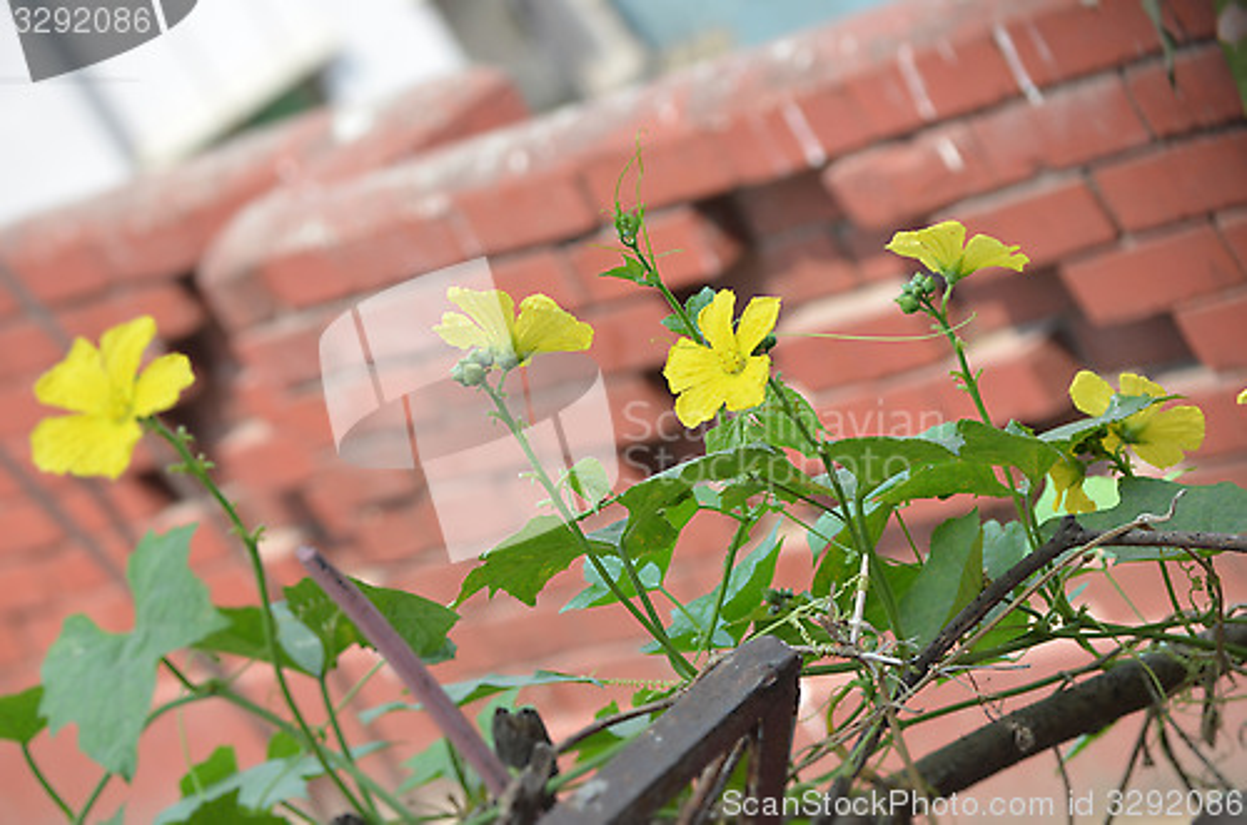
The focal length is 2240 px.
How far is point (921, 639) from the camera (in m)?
0.976
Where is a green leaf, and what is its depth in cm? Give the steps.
Location: (332, 626)
Edges: (195, 646), (457, 619)
Size in pixels = √((457 - 195)² + (646 - 619)²) = 263 px
True size ≈ 12.3 cm
Distance from the camera = focal length × true size / size in pixels = 2240 × 12.3 / 263 = 104.8 cm
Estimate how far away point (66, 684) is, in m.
0.987
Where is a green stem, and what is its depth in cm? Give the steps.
Location: (584, 539)
Edges: (482, 385), (684, 676)
Size in pixels = √((684 - 482)² + (676 - 385)²) = 354 px
True size ≈ 15.6 cm
Distance from the camera = focal length × true size / size in pixels = 2240 × 15.6 / 354 = 98.7 cm
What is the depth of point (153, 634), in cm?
95.6
